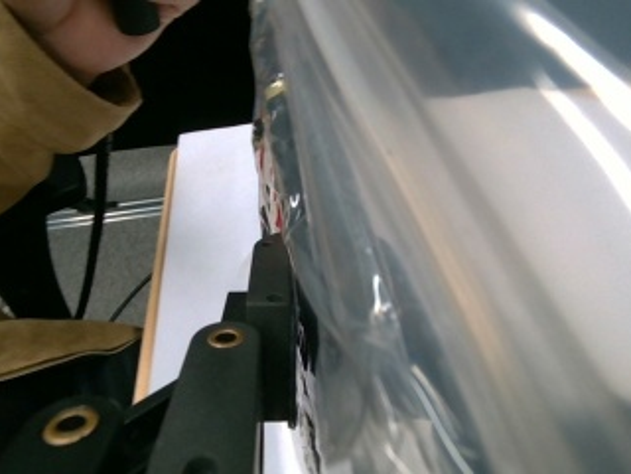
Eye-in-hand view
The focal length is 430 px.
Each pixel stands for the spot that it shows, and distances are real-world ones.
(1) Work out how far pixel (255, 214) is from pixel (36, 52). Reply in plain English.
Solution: Approximately 203mm.
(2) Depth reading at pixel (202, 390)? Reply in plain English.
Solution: It's 59mm away.
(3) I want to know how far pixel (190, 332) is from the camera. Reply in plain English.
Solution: 306mm from the camera.
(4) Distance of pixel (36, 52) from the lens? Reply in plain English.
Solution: Its depth is about 231mm.
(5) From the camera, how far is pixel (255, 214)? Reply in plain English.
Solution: Its depth is about 385mm.
